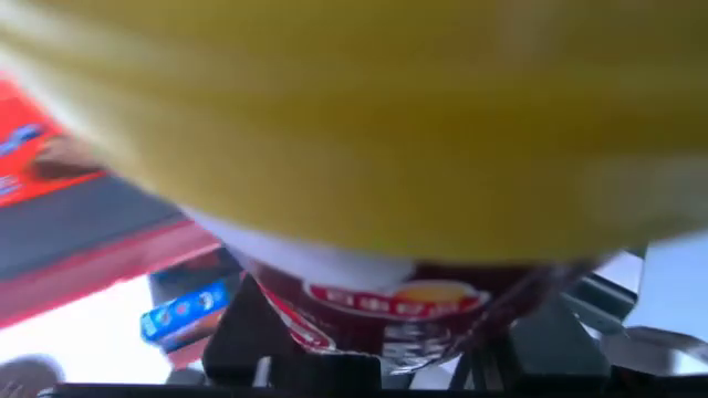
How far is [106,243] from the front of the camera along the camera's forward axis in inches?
12.49

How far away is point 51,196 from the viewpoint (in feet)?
1.061

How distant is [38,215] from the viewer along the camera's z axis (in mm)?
315

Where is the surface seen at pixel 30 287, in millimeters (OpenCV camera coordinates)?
(-265, 69, 303)

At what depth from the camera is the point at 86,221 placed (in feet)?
1.046

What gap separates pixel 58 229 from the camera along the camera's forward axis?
0.313 meters

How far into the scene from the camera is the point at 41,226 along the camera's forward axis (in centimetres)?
31.2

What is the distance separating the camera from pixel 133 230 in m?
0.322

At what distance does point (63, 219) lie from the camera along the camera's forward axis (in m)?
0.317

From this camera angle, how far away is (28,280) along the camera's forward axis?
30.1cm

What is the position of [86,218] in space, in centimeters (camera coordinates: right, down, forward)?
(-23.2, 1.3, 32.0)
